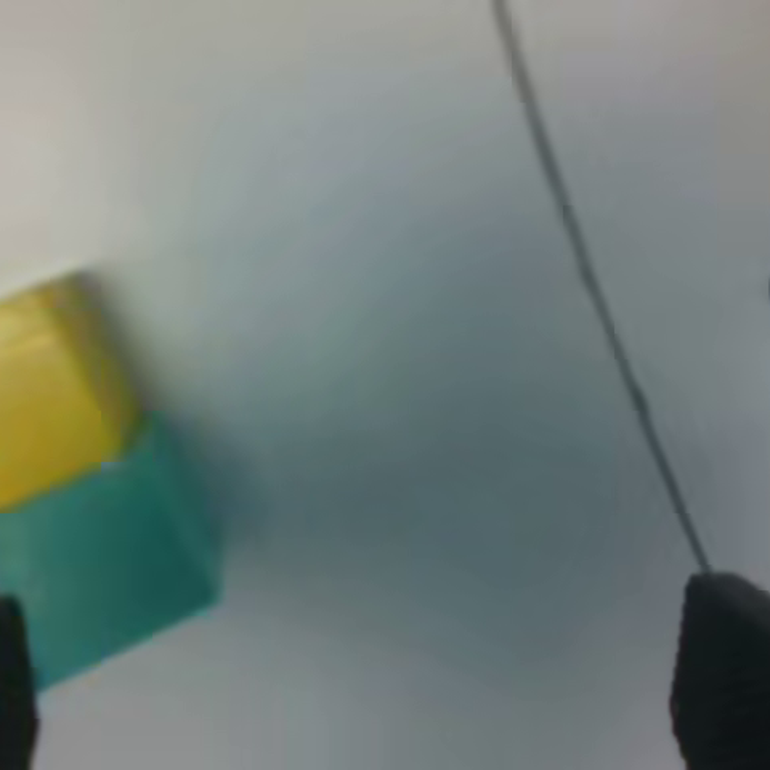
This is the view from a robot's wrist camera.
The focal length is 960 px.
Lateral offset, tool tip to the yellow block at x=12, y=400?
Answer:
left by 6.2 cm
Need to know: does aligning with the teal-green block at x=108, y=557 require a leftward move of the jaws? Answer yes or no.
Answer:
yes
How far ahead of your fingertips is the teal-green block at x=108, y=557, counting only the way the gripper faces?
Answer:
7.3 cm
